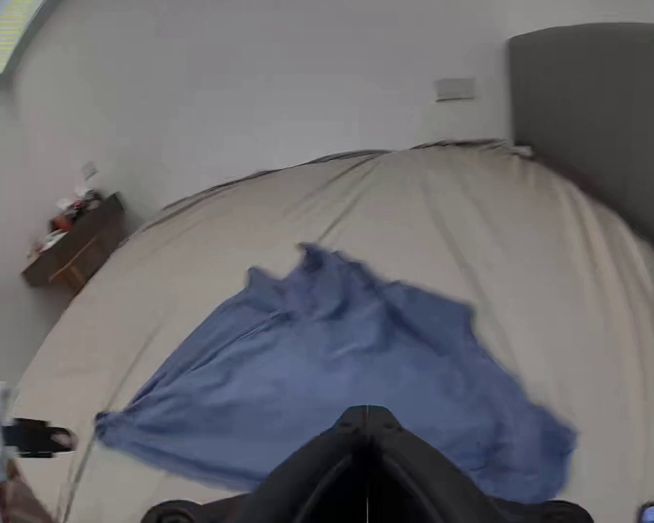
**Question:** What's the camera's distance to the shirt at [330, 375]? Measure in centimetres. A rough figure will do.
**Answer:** Looks like 34 cm.

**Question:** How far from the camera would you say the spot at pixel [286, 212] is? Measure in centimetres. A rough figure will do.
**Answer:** Estimated at 83 cm.

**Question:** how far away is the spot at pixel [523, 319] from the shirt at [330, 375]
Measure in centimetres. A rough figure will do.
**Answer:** Roughly 28 cm.

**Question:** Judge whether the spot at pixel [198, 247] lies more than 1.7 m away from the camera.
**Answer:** no

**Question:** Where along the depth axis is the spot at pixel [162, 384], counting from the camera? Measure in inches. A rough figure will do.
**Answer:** Estimated at 15 in.

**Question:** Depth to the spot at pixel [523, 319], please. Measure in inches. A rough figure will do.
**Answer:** Looks like 12 in.

